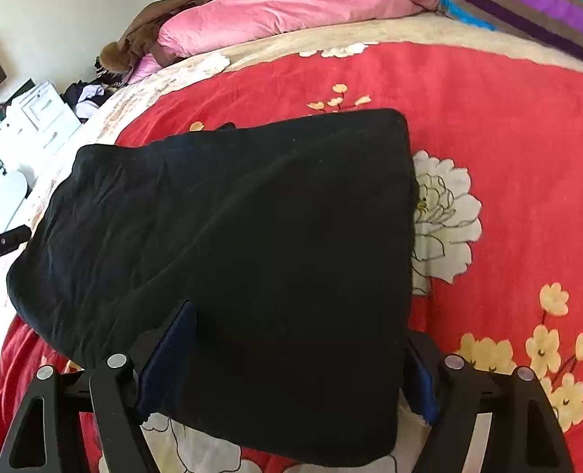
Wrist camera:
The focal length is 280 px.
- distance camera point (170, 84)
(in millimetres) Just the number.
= 568
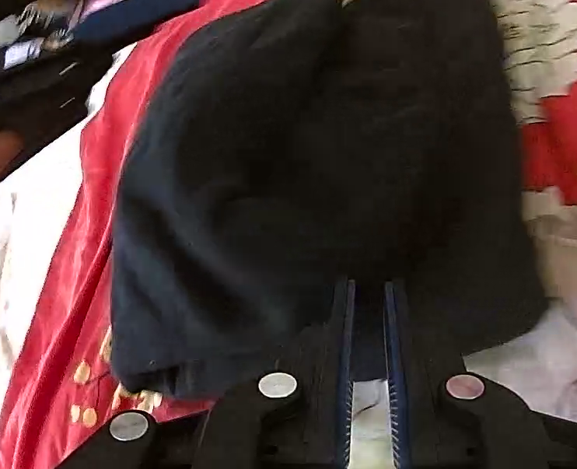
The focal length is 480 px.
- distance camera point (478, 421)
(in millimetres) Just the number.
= 67
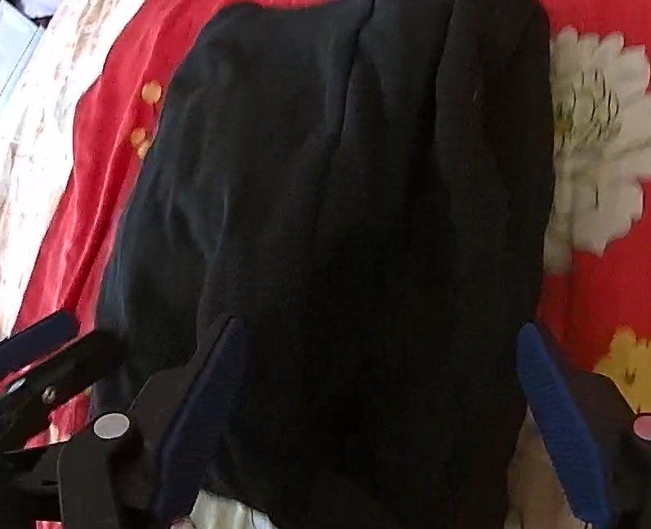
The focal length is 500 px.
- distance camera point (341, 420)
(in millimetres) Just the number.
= 144
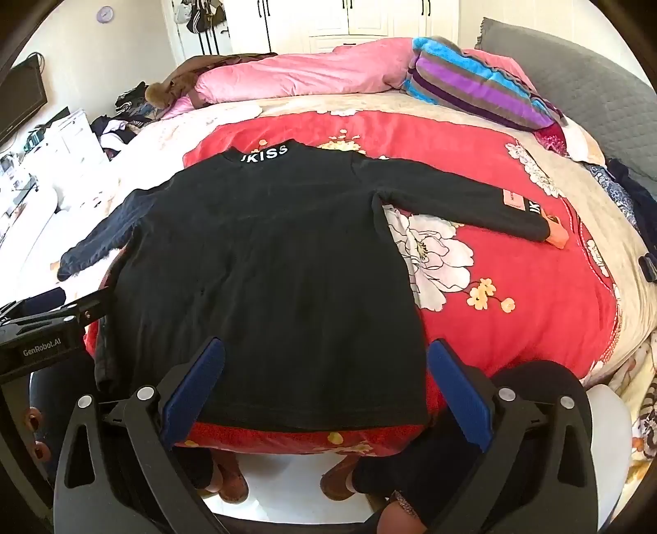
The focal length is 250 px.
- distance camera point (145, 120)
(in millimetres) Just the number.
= 1439
